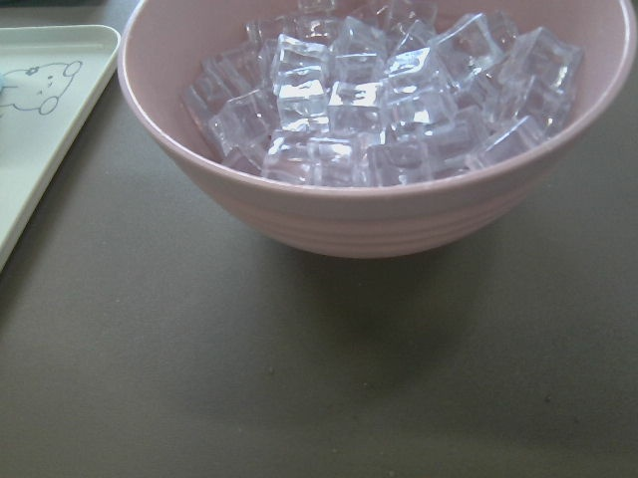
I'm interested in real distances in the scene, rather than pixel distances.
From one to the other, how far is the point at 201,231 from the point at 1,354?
0.11 m

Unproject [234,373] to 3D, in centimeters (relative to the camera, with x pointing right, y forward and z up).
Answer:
(-3.8, 20.9, -6.0)

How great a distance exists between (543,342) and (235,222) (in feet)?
0.54

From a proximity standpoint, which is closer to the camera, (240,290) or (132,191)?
(240,290)

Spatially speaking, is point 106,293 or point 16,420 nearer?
point 16,420

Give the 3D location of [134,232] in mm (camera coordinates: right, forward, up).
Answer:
(-105, 262, 5)

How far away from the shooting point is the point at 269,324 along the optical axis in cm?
22.1

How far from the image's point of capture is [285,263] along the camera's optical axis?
0.785ft

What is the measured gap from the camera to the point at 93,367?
21.7cm

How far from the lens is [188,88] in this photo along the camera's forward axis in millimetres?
227

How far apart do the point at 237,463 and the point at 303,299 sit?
0.08m

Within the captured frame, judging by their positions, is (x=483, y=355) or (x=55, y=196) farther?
(x=55, y=196)

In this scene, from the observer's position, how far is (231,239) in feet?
0.83

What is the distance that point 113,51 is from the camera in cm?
35.8

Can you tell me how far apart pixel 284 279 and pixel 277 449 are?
80 mm

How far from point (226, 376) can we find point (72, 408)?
0.232ft

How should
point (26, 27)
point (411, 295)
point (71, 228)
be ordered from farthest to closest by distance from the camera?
point (26, 27)
point (71, 228)
point (411, 295)

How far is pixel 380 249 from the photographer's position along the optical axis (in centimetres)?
16.8

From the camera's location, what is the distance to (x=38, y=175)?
0.922 feet

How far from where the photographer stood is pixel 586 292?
21.4 cm

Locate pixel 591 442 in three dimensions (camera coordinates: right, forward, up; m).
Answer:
(0.105, 0.178, -0.078)

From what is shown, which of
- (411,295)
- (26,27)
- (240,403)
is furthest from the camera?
(26,27)

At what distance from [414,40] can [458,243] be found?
10.6 centimetres
